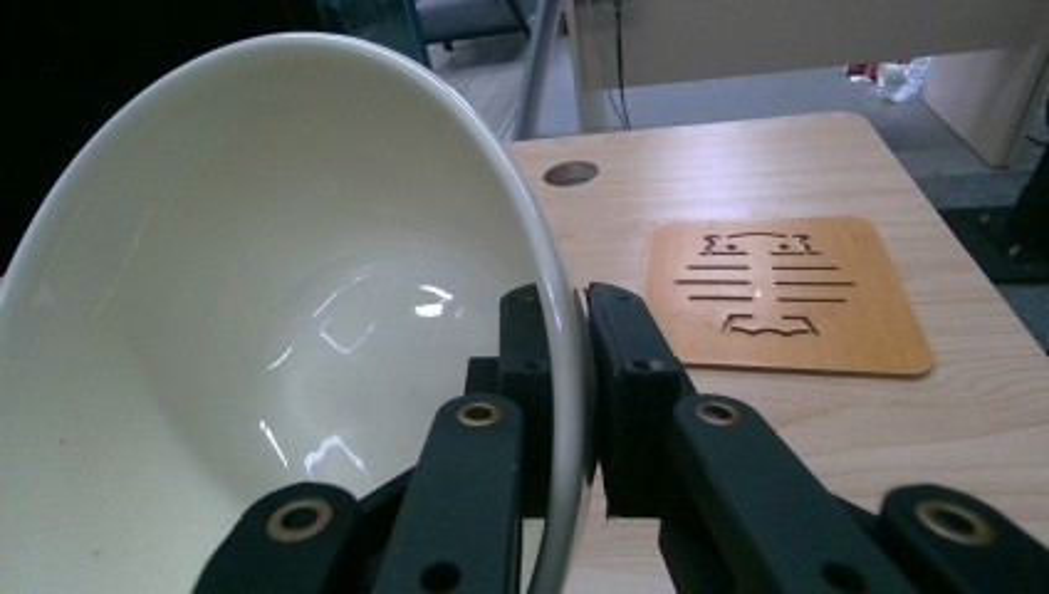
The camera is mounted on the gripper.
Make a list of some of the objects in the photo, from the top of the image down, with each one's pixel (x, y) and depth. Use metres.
plastic bag: [899, 85], 2.025 m
wooden trivet: [773, 293], 0.305 m

